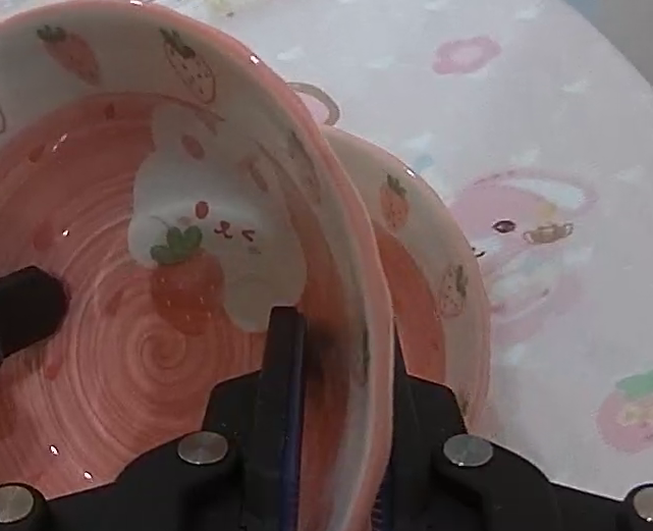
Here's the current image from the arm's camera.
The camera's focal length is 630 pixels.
In this picture, how far from the camera is the spot at (86, 173) in mm? Roughly is fine. Leave out the unit.
=> 137
In this picture, how far from the camera is the spot at (595, 57) in mm? Roughly is fine. Leave out the unit.
=> 221
In this picture, how far from the camera is the spot at (236, 60) in mm? Roughly is fine. Leave out the unit.
=> 98
In this picture, how far from the camera is the spot at (552, 232) in mm? Roughly is fine. Leave out the unit.
=> 199
In this picture, how far from the camera is the spot at (39, 66) in mm? Roughly is fine. Leave out the unit.
=> 114
In this picture, how far from the camera is the spot at (367, 116) in mm? Roughly is fine. Leave out the unit.
=> 231
